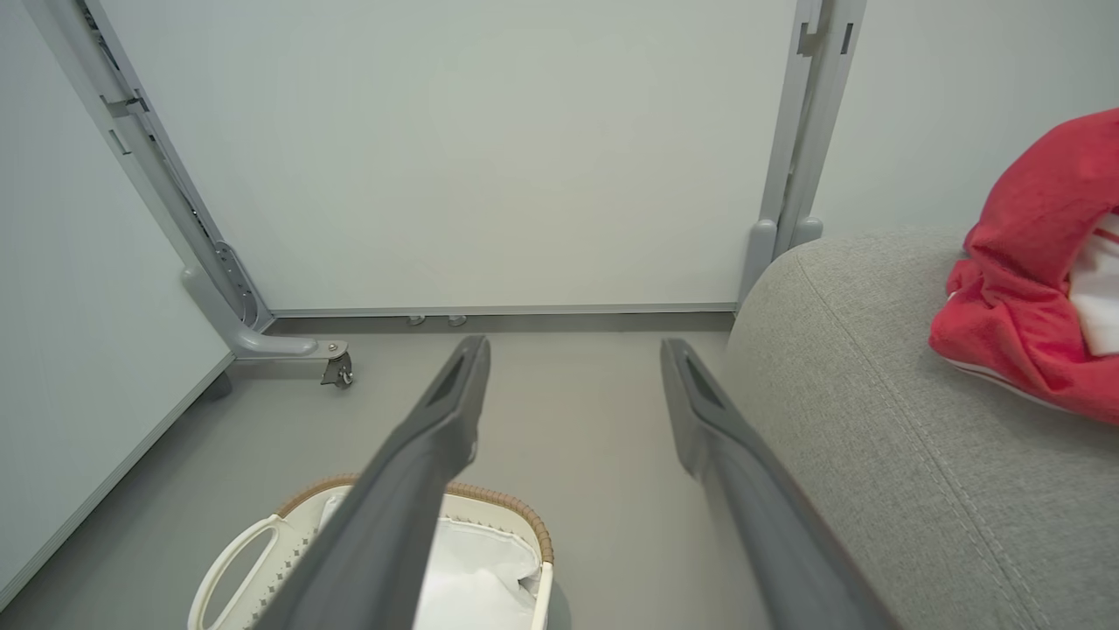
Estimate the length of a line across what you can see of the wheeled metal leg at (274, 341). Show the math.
Real size ≈ 28.6 cm
Edges: (194, 300), (351, 381)
Size in the image = sqrt((351 - 194)^2 + (381 - 300)^2) = 177 px
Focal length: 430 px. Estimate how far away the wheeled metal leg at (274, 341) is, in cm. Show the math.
Distance from the camera = focal length * real size / size in the image = 430 * 28.6 / 177 = 69.5 cm
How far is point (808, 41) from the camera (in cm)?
54.2
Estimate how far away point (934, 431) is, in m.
0.239
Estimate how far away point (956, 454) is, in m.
0.225
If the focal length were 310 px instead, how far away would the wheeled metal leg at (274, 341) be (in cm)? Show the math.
Distance from the camera = focal length * real size / size in the image = 310 * 28.6 / 177 = 50.1 cm
